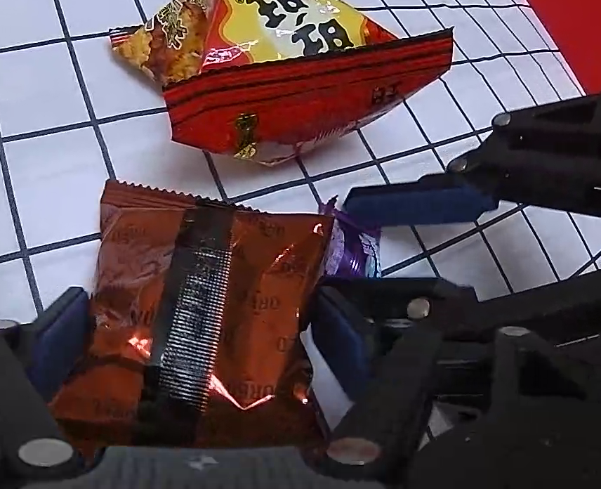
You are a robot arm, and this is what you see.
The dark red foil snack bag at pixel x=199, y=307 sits 12.2 centimetres from the camera.
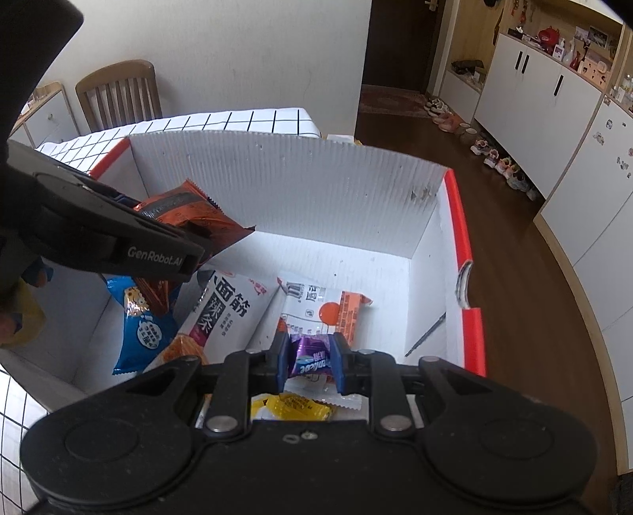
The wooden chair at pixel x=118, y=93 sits 83.1 centimetres from the camera.
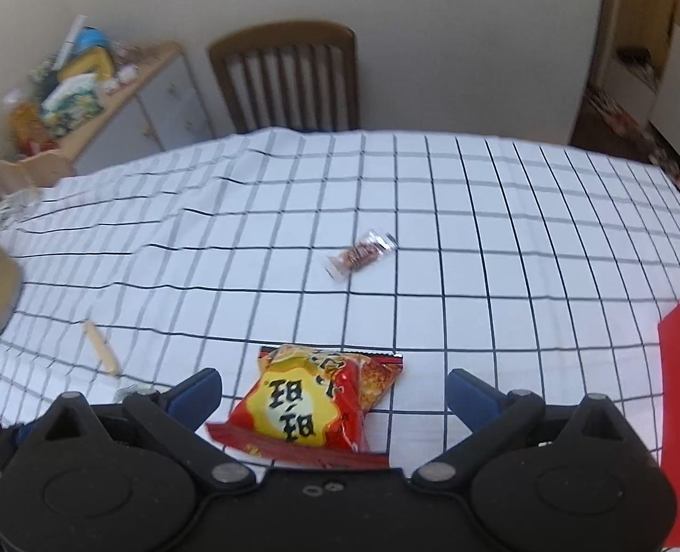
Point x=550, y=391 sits 21.1 centimetres from the camera.
